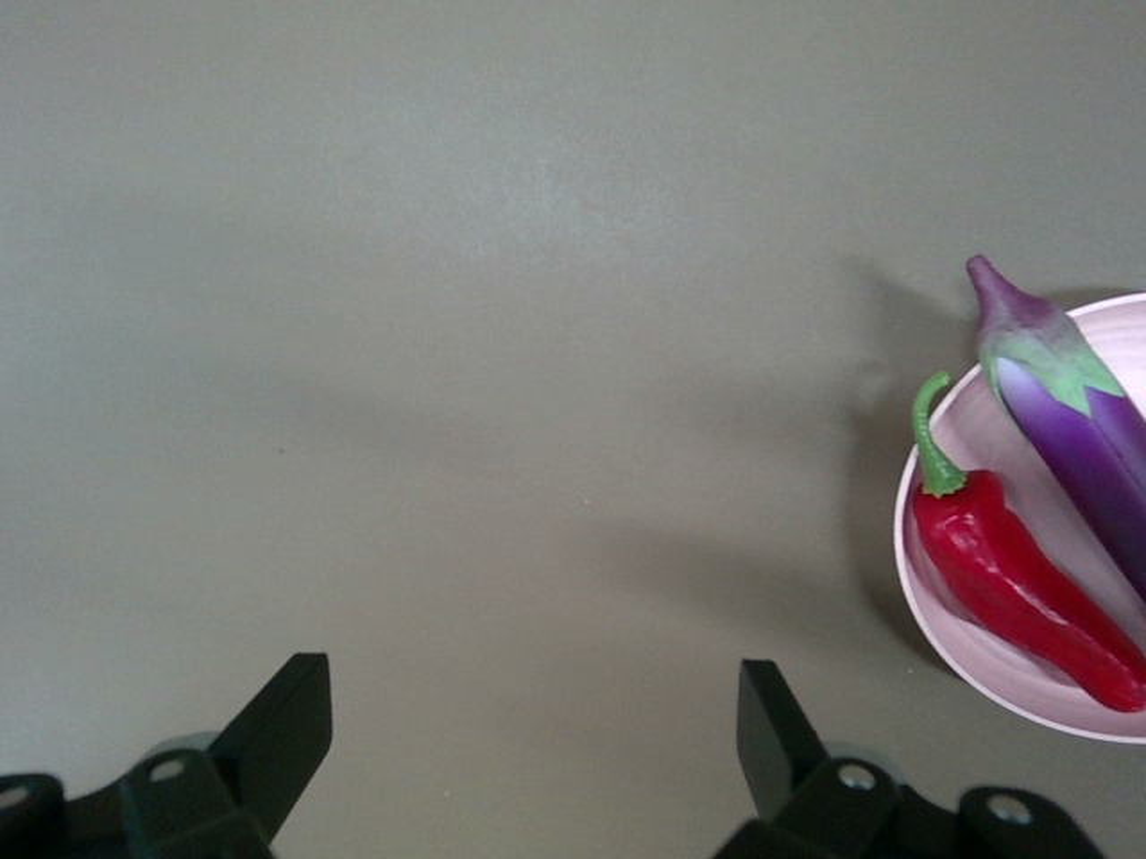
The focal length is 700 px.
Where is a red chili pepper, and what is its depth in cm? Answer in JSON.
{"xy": [992, 564], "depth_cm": 29.2}
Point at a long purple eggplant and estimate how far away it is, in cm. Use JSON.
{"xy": [1064, 398], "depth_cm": 25.6}
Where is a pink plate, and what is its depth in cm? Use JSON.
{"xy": [973, 428], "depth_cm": 31.5}
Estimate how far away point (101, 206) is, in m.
0.402
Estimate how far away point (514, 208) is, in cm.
35.2
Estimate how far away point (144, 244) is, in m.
0.401
